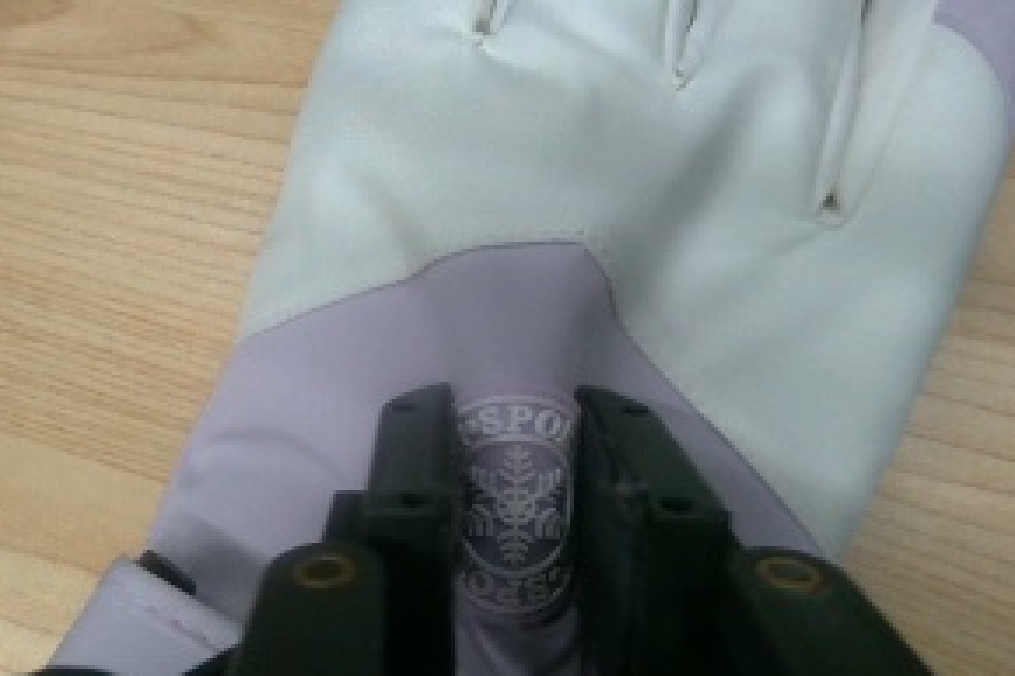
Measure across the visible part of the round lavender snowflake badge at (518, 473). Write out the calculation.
True size ≈ 2.4 cm
Opposite edges: (518, 397), (518, 614)
Size in the image = 614 - 397 = 217 px
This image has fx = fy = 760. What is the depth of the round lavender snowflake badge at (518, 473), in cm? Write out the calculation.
Distance from the camera = focal length * true size / size in the image = 760 * 2.4 / 217 = 8.4 cm
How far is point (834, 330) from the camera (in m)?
0.095
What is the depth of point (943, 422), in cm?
12.6
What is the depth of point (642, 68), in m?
0.100
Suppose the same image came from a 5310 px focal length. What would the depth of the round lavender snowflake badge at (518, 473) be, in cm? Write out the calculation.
Distance from the camera = focal length * true size / size in the image = 5310 * 2.4 / 217 = 58.7 cm
